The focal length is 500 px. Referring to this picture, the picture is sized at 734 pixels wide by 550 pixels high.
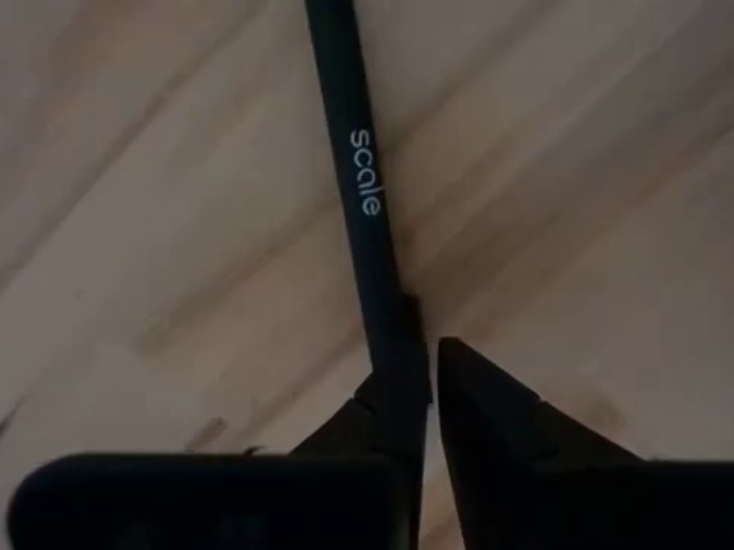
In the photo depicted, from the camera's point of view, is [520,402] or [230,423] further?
[230,423]

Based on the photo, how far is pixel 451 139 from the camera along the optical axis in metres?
0.11

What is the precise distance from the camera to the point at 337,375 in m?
0.13

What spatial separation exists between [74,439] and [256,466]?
0.12 meters

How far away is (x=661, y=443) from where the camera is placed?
129mm

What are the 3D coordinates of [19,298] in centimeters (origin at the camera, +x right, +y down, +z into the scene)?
(-8.5, 0.6, 12.4)

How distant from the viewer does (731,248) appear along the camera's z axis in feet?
0.38

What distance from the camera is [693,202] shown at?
113mm

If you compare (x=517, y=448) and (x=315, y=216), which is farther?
(x=315, y=216)

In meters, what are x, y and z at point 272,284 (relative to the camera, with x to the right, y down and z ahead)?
(-0.023, 0.002, 0.122)

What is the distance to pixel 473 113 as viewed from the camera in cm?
11.0

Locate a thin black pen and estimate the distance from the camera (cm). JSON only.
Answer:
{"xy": [361, 200], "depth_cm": 10.5}

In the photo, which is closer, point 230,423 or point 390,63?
point 390,63

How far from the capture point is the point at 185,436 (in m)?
0.13

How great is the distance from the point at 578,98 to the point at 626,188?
0.94 inches

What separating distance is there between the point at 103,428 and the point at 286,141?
0.293ft

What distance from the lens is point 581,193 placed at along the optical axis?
114mm

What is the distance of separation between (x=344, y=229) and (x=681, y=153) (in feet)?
0.26
